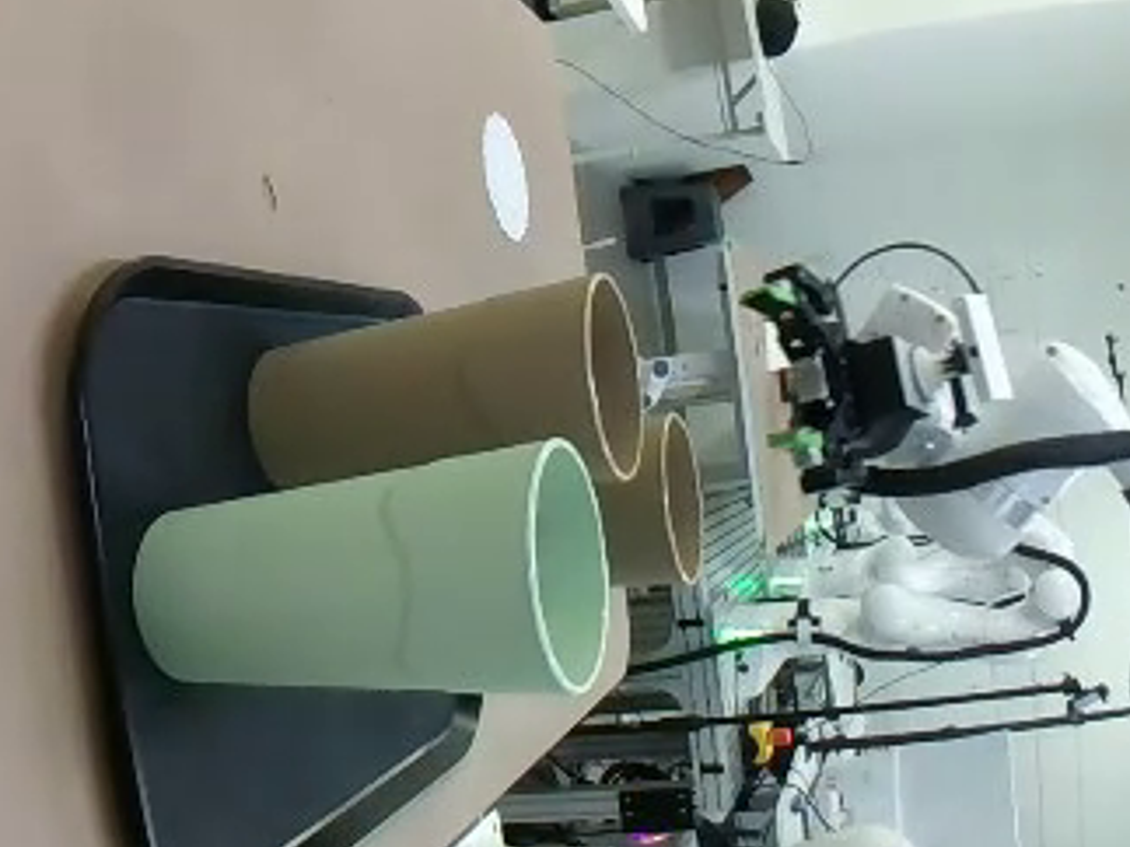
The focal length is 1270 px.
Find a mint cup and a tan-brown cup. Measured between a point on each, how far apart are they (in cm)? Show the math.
Mint cup: pixel (449, 575), depth: about 38.5 cm
Tan-brown cup: pixel (526, 365), depth: about 48.0 cm
Offset across the image: about 7.3 cm
Depth offset = 48.0 - 38.5 = 9.5 cm
Distance = sqrt(offset across the image^2 + depth offset^2) = sqrt(7.3^2 + 9.5^2) = 12.0 cm
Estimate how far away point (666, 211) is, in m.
4.178
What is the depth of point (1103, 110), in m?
4.625
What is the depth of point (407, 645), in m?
0.398
